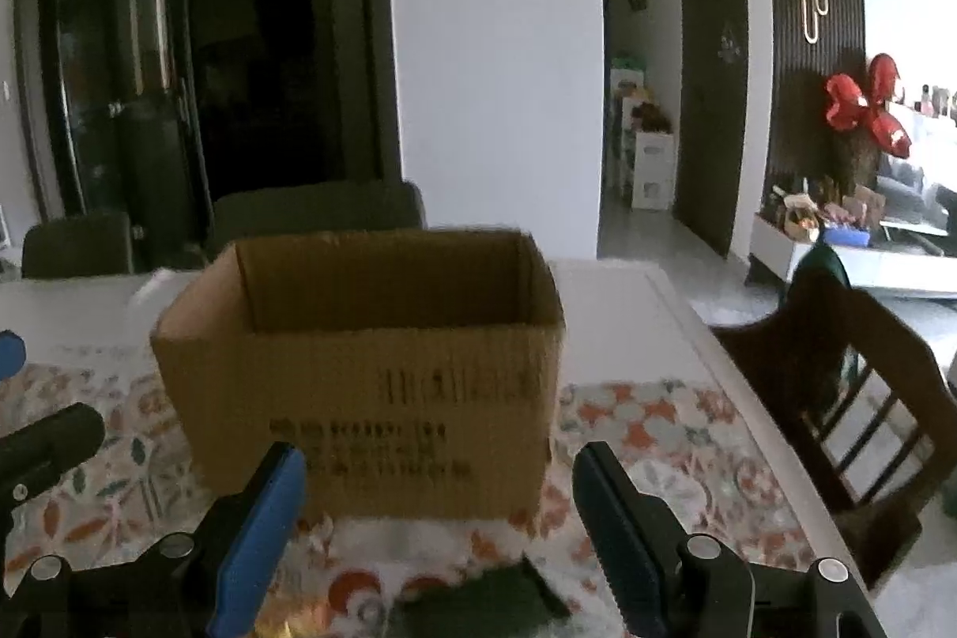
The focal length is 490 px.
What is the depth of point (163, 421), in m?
0.40
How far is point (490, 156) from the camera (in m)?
1.36
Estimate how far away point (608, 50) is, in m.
3.56
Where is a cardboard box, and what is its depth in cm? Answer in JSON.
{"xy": [403, 358], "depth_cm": 23.7}
